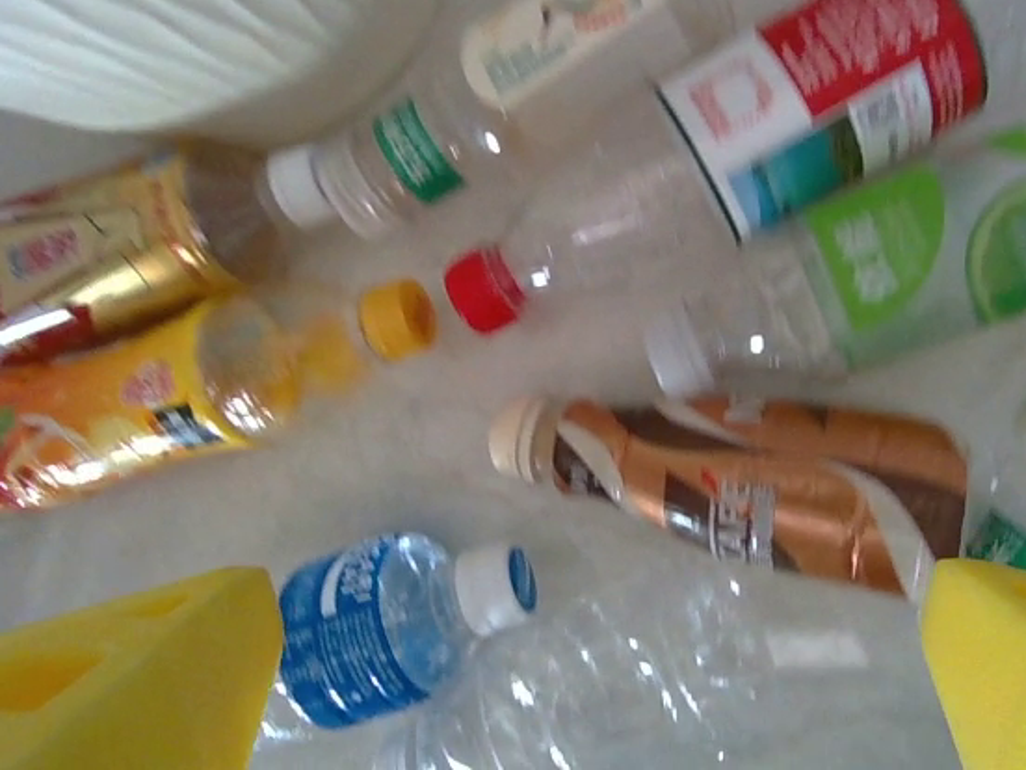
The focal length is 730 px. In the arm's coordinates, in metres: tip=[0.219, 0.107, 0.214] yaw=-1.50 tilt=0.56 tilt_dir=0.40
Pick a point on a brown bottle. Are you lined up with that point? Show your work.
Brown bottle: pixel (762, 473)
Where the gripper would land: (685, 461)
Gap right in the picture ≈ 0.025 m
Gap up in the picture ≈ -0.002 m
Picture right, in the arm's axes = (cos(yaw), sin(yaw)) = (cos(-1.50), sin(-1.50)) = (0.071, -0.997)
Picture up, in the arm's axes = (-sin(yaw), cos(yaw)) = (0.997, 0.071)
Move = gap right * picture right + gap up * picture up = 0.025 * (0.071, -0.997) + (-0.002) * (0.997, 0.071) = (0.000, -0.025) m
Target = tip + move = (0.219, 0.107) + (0.000, -0.025) = (0.219, 0.082) m
Distance to move = sqrt(0.000^2 + (-0.025)^2) = 0.025 m
Lined up (within 0.02 m)? 0.025 >= 0.02, so no
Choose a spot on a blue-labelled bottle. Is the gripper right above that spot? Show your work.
Blue-labelled bottle: pixel (363, 620)
Where the gripper would land: (685, 461)
Gap right in the picture ≈ -0.111 m
Gap up in the picture ≈ -0.055 m
Picture right, in the arm's axes = (cos(yaw), sin(yaw)) = (cos(-1.50), sin(-1.50)) = (0.071, -0.997)
Picture up, in the arm's axes = (-sin(yaw), cos(yaw)) = (0.997, 0.071)
Move = gap right * picture right + gap up * picture up = -0.111 * (0.071, -0.997) + (-0.055) * (0.997, 0.071) = (-0.063, 0.107) m
Target = tip + move = (0.219, 0.107) + (-0.063, 0.107) = (0.156, 0.214) m
Distance to move = sqrt((-0.063)^2 + 0.107^2) = 0.124 m
Lined up (within 0.02 m)? 0.124 >= 0.02, so no
